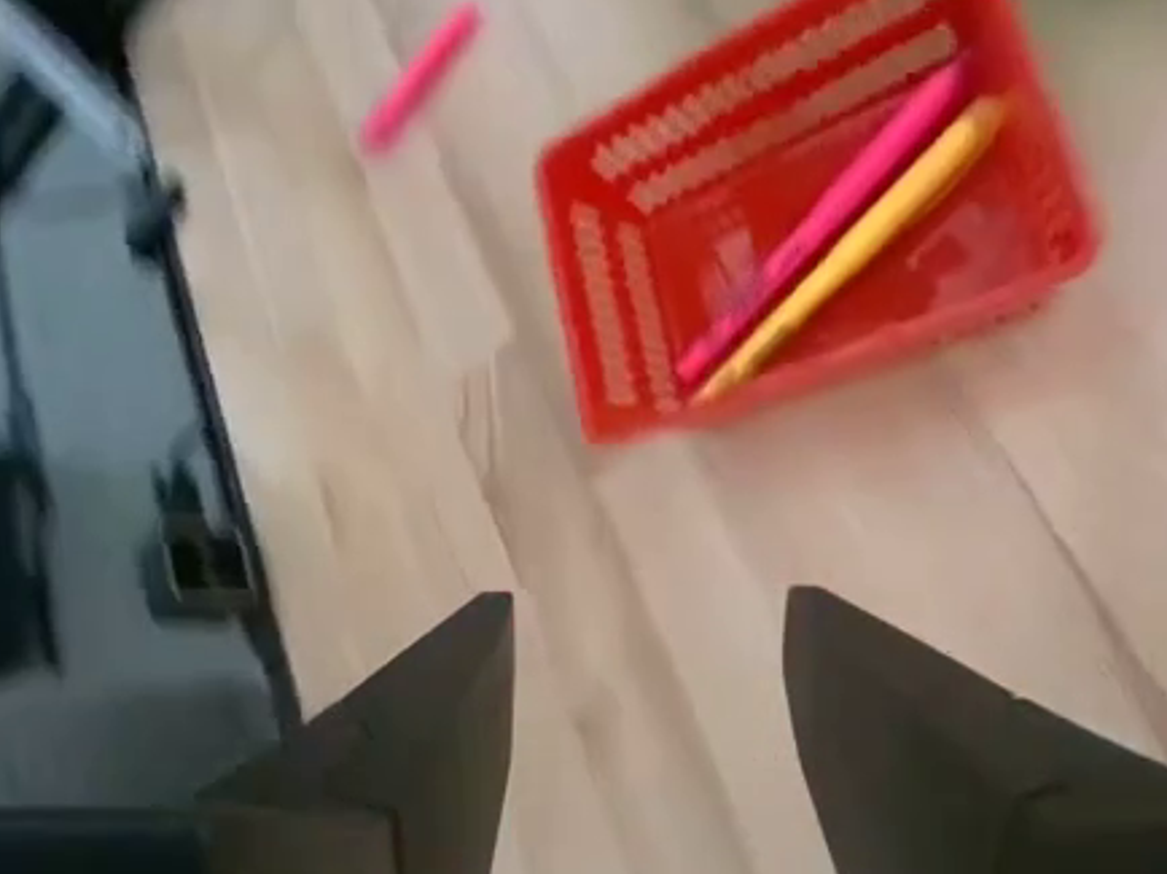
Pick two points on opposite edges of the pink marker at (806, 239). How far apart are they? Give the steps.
Physical size ≈ 13.3 cm
Edges: (679, 377), (965, 70)
Size in pixels = √((965 − 679)² + (377 − 70)²) = 420 px
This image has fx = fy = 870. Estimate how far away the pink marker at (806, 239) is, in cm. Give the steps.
Depth = focal length × physical size / size in pixels = 870 × 13.3 / 420 = 27.6 cm
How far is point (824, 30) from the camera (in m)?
0.266
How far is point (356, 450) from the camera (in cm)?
42.9
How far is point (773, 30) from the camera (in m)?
0.265
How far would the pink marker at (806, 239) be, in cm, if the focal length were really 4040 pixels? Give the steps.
Depth = focal length × physical size / size in pixels = 4040 × 13.3 / 420 = 127.9 cm
